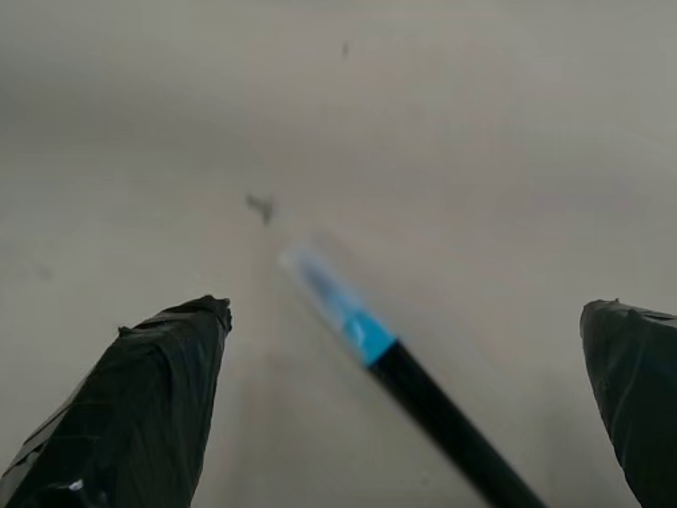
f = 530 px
What's the 3D distance the pen at (445, 415) to the spot at pixel (442, 278)? -> It comes to 3.6 cm.
Need depth of the spot at pixel (461, 443) from the camera. -> It's about 12.7 cm away.
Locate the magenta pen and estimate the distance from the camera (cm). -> I don't see the magenta pen anywhere in the frame.
